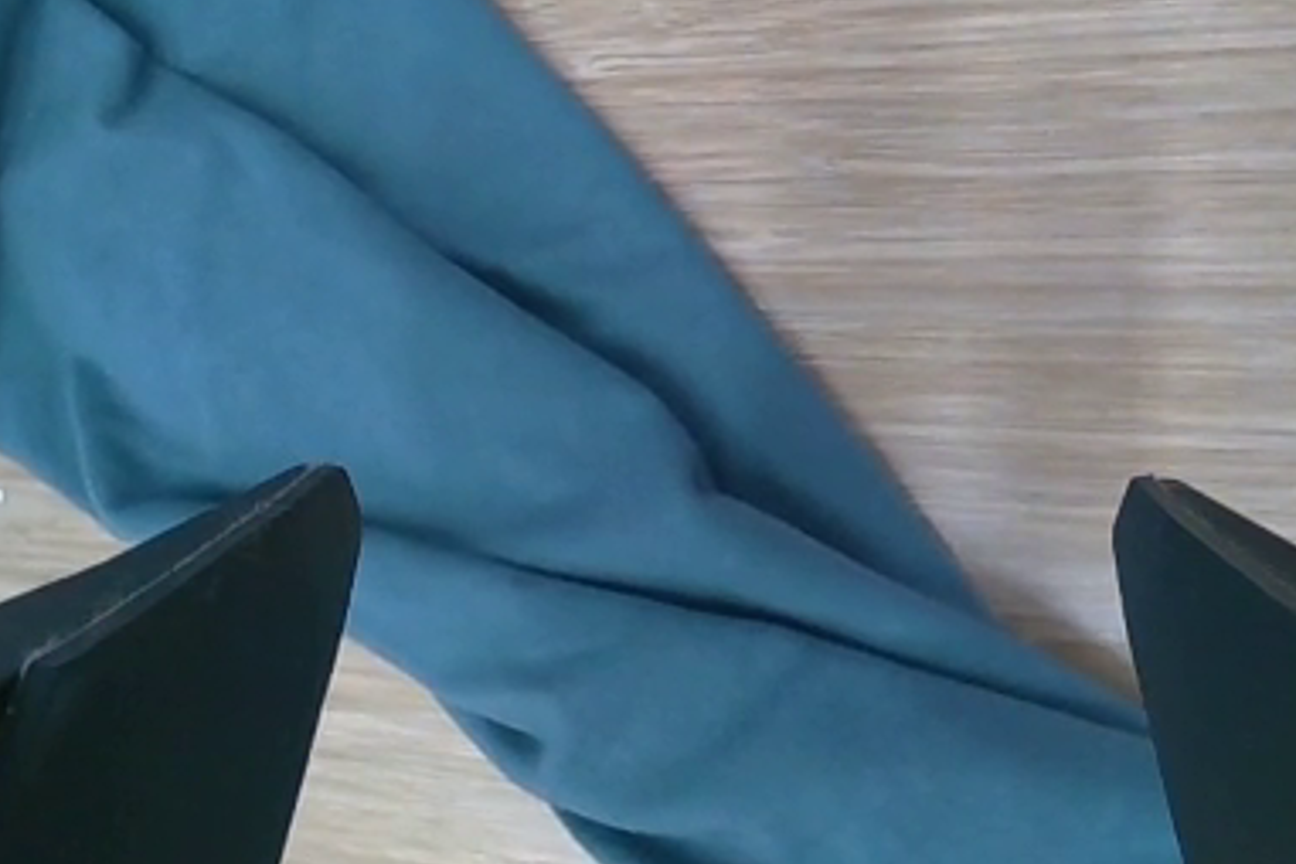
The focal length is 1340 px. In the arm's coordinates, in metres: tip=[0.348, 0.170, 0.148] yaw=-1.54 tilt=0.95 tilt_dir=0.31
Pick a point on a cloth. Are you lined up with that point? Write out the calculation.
Cloth: pixel (52, 32)
Where the gripper would land if lowered vertically: (967, 447)
Gap right in the image ≈ -0.207 m
Gap up in the image ≈ 0.094 m
Image right, in the arm's axes = (cos(yaw), sin(yaw)) = (cos(-1.54), sin(-1.54)) = (0.031, -1.000)
Image up, in the arm's axes = (-sin(yaw), cos(yaw)) = (1.000, 0.031)
Move = gap right × image right + gap up × image up = -0.207 × (0.031, -1.000) + 0.094 × (1.000, 0.031) = (0.088, 0.210) m
Target = tip + move = (0.348, 0.170) + (0.088, 0.210) = (0.436, 0.380) m
Length of the move = √(0.088² + 0.210²) = 0.228 m
Lined up (within 0.02 m)? 0.228 ≥ 0.02, so no
